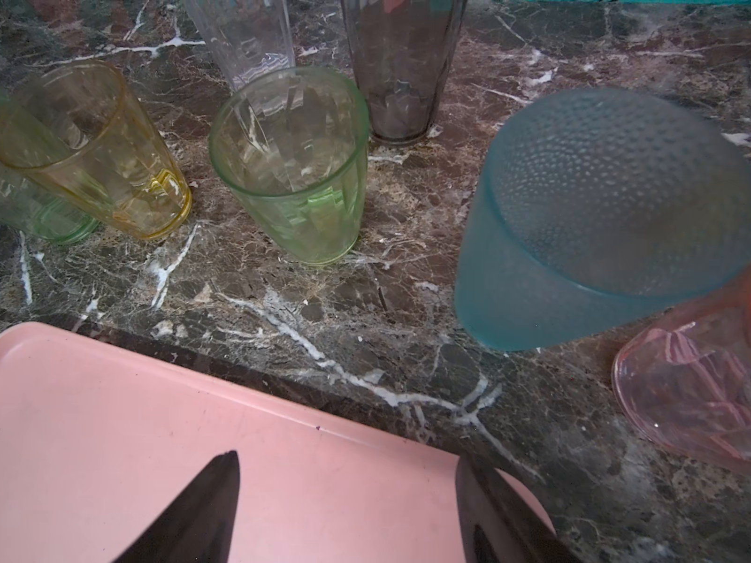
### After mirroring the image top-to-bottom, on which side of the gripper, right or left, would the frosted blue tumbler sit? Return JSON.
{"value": "right"}

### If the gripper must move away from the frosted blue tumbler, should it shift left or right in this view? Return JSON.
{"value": "left"}

